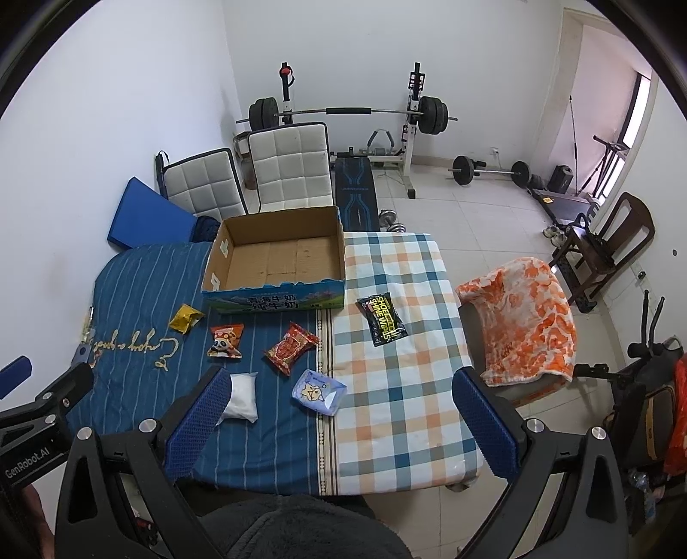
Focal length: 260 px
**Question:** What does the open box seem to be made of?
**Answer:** It seems to be made of cardboard.

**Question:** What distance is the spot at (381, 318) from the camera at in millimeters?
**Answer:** 621mm, roughly.

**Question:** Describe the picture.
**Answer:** A robot's gripper arms face a cloth-covered table holding several small packets and an open box, in a white-walled room with chairs, barbells and other exercise equipment.

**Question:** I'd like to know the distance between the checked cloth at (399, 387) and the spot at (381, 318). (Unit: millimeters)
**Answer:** Roughly 169mm.

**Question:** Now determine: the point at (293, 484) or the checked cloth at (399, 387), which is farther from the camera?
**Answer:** The checked cloth at (399, 387) is the farther one.

